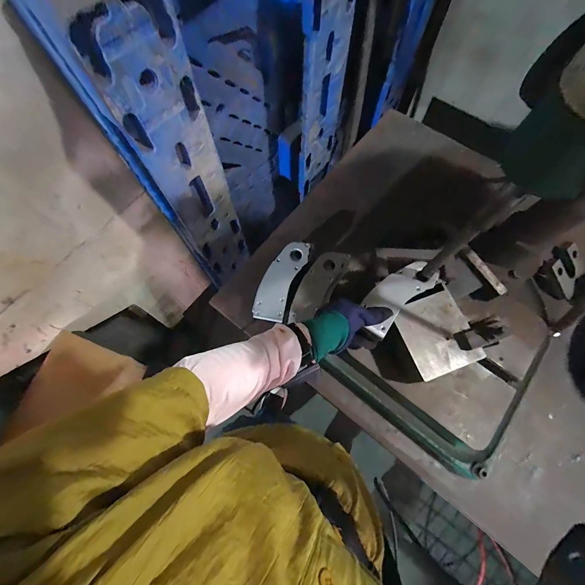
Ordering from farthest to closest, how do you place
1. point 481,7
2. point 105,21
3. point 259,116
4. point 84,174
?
point 481,7, point 259,116, point 84,174, point 105,21

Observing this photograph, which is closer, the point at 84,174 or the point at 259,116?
the point at 84,174

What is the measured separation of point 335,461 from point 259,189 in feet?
2.86

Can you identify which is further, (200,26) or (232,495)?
(200,26)

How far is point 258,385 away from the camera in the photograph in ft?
1.28

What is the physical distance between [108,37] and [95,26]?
14 millimetres

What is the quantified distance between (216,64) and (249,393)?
0.67 m

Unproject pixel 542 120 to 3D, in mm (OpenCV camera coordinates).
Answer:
(200, -137, 229)

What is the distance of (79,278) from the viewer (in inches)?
29.67

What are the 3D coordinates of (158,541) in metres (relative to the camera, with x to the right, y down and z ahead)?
(-0.076, 0.141, 0.163)

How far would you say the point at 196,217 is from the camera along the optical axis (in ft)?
2.27

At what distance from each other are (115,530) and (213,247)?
2.348 ft

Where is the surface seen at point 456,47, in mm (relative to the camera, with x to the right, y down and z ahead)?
(591, -883, 1033)

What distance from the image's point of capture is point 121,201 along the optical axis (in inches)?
27.65

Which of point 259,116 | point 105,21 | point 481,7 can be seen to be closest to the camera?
point 105,21

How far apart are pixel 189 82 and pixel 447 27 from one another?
3.542ft

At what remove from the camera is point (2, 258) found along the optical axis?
57.1 cm

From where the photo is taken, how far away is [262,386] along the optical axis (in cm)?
40.1

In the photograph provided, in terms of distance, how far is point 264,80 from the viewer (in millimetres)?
715

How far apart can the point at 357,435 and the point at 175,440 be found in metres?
1.13

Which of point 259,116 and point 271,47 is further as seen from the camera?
point 259,116

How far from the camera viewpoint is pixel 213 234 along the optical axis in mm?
775

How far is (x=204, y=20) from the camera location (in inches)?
21.22
